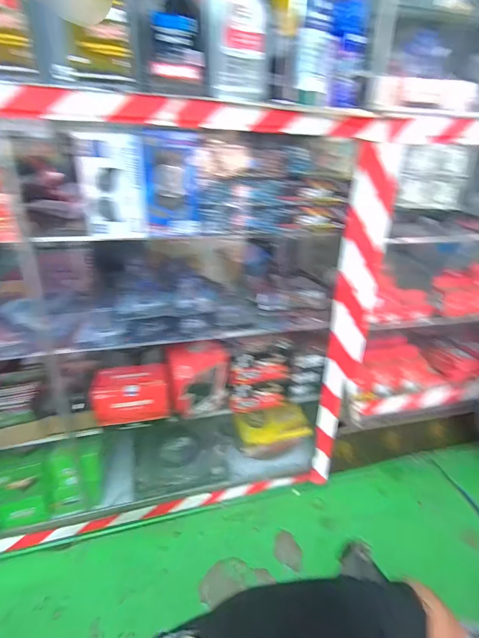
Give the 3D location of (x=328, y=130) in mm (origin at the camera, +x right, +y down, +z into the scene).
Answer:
(175, -371, 650)

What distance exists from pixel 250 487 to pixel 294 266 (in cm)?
71.2

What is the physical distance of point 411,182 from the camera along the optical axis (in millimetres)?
722

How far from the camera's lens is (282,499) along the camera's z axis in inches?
41.92

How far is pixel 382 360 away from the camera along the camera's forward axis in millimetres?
989

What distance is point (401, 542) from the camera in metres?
1.00

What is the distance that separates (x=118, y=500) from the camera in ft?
3.19

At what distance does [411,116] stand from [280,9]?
326 mm

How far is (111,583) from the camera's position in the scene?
0.87 meters

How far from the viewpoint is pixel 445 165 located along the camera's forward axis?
2.468 ft

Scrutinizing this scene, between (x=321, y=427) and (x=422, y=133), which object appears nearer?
(x=422, y=133)

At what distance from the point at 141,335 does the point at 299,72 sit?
0.63 metres

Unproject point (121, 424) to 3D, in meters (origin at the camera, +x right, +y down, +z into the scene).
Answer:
(-0.288, 0.258, 0.844)

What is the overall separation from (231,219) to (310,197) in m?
0.18

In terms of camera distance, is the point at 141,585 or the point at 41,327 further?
the point at 141,585

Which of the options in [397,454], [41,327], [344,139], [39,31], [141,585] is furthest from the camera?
[397,454]

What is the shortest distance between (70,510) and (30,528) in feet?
0.33

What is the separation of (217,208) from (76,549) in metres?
0.94

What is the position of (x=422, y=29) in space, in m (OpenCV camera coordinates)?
(0.359, -0.570, 0.640)

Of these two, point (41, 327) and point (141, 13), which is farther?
point (41, 327)

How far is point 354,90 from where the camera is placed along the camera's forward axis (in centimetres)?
66.6

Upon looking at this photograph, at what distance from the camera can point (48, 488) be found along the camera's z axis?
2.875 ft

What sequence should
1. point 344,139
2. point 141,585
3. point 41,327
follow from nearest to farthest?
point 344,139 < point 41,327 < point 141,585
